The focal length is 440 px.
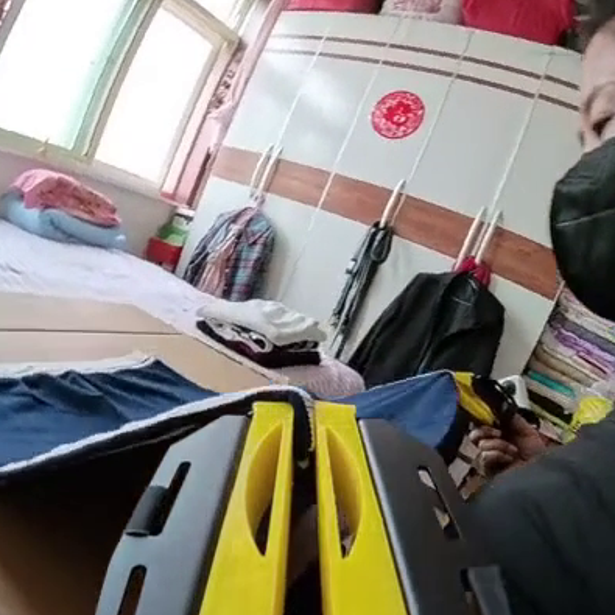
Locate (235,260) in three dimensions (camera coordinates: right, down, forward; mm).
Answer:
(-590, -400, 3654)

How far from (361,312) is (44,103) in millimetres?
3243

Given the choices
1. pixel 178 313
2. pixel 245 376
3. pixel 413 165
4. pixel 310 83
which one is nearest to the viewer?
pixel 245 376

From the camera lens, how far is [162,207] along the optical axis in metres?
4.415

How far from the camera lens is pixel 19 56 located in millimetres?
2888

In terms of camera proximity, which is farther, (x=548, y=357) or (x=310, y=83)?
(x=310, y=83)

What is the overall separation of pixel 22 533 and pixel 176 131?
190.96 inches

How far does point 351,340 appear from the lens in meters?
3.324

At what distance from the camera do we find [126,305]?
1754 millimetres

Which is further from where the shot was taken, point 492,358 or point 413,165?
point 413,165

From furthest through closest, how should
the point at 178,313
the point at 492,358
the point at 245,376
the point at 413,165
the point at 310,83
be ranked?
1. the point at 310,83
2. the point at 413,165
3. the point at 492,358
4. the point at 178,313
5. the point at 245,376

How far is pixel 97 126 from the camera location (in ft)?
12.254

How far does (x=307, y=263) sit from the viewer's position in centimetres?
361.6

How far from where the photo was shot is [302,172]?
148.05 inches

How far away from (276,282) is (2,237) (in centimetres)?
214.3

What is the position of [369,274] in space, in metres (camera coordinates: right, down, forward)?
(0.471, -0.256, 3.340)

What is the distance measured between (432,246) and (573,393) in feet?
4.755

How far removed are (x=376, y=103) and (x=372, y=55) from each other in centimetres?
50.5

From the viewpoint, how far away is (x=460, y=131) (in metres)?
3.145

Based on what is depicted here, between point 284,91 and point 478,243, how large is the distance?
2314 mm

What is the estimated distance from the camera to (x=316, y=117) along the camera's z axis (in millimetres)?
3751

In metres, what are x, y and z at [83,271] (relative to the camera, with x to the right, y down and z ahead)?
(-1.197, -0.233, 2.199)

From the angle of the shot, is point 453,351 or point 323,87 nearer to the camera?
point 453,351
